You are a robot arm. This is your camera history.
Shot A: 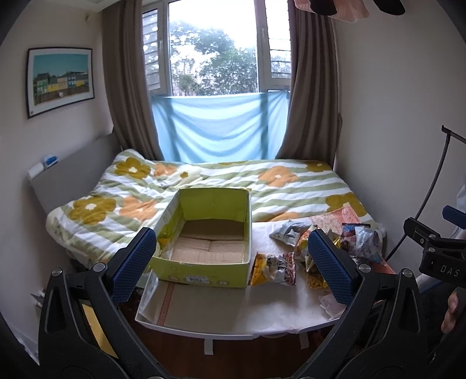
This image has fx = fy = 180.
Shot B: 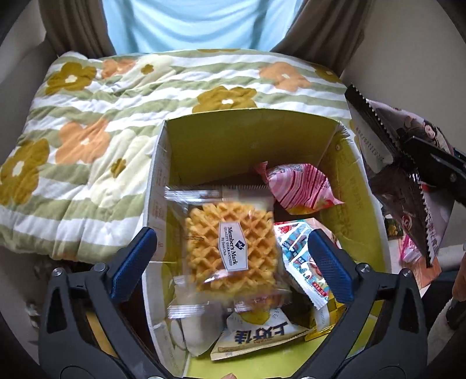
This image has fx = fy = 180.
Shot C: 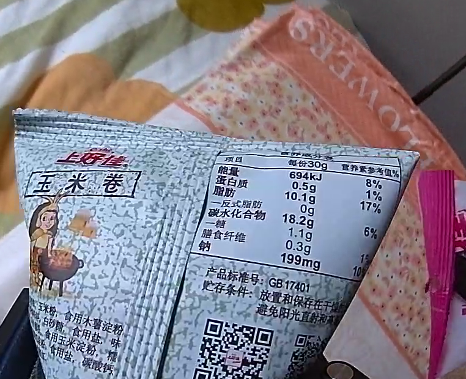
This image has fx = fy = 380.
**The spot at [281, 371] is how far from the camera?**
Roughly 8.0 cm from the viewpoint.

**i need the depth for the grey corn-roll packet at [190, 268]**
The camera is 8.4 cm from the grey corn-roll packet at [190, 268].

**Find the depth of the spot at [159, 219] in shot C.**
9.0 cm from the camera.

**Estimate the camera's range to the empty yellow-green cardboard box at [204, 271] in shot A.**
I'd estimate 39.9 cm.

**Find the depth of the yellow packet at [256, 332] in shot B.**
Maybe 15.1 cm.

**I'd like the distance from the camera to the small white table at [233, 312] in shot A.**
Estimated at 37.7 cm.

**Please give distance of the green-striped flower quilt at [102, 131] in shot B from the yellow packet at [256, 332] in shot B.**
Straight line: 81.2 cm.

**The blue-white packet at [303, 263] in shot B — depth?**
Roughly 16.9 cm from the viewpoint.

